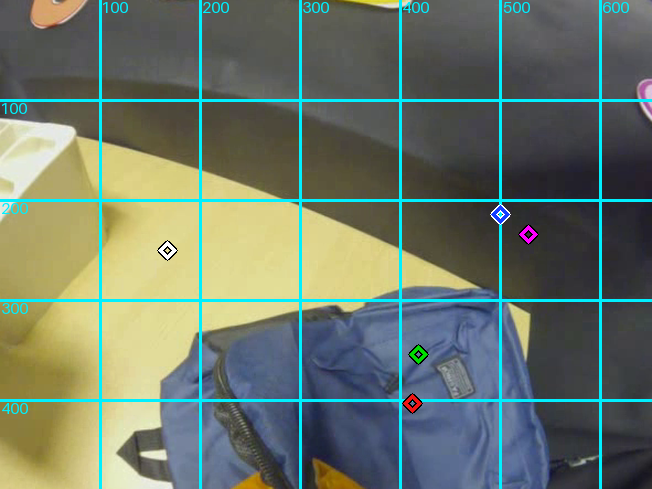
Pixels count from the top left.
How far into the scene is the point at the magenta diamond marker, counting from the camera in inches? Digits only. 14.0
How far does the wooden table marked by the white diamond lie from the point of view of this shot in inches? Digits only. 16.5
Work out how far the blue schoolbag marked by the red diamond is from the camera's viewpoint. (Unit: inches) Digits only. 11.1
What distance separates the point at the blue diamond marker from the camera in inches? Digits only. 14.1
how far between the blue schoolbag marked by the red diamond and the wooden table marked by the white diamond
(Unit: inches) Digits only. 13.8
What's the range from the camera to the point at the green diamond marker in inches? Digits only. 12.3
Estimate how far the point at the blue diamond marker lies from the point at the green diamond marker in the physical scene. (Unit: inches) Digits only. 7.7
